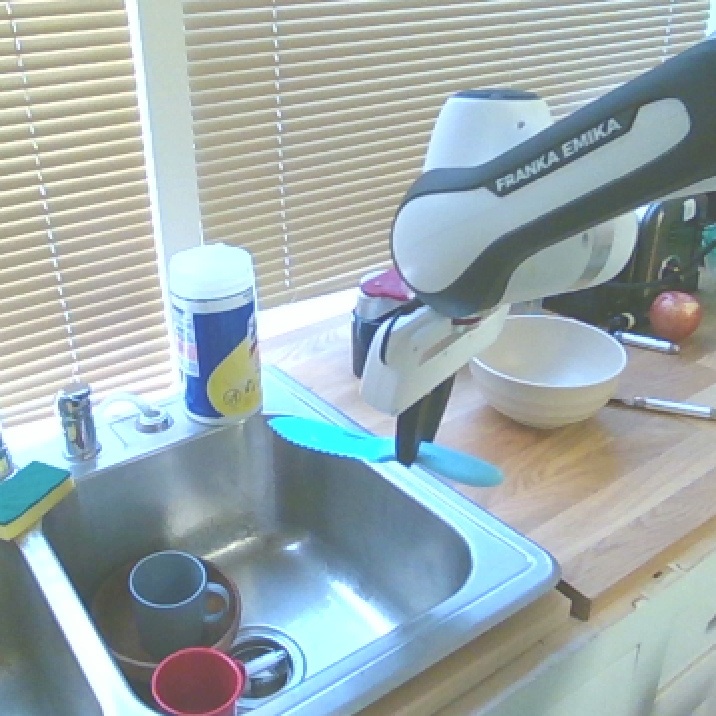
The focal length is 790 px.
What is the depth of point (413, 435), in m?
0.74
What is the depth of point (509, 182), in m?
0.47
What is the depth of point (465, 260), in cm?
49.8
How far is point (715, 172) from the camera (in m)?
0.40
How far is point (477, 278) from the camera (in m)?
0.50
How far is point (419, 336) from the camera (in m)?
0.64
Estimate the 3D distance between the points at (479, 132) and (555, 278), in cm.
12.9
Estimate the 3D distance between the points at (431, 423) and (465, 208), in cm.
31.6
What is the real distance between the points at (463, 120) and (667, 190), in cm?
20.8
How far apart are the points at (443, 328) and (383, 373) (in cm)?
7.2
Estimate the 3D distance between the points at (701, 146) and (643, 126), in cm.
3.0
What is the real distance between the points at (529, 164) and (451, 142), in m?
0.15
